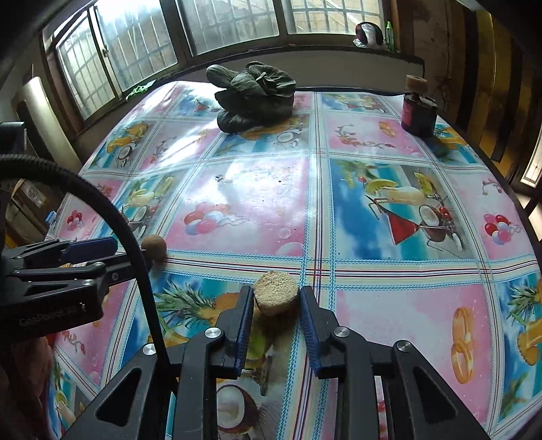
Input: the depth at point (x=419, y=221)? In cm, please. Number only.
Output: 14.5
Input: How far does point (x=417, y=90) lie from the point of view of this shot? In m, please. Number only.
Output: 0.186
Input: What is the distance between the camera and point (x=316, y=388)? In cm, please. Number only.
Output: 9.4
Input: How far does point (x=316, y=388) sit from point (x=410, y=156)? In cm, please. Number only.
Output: 25.7
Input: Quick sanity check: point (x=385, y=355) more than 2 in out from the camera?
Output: yes
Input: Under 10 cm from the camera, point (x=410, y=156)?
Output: no
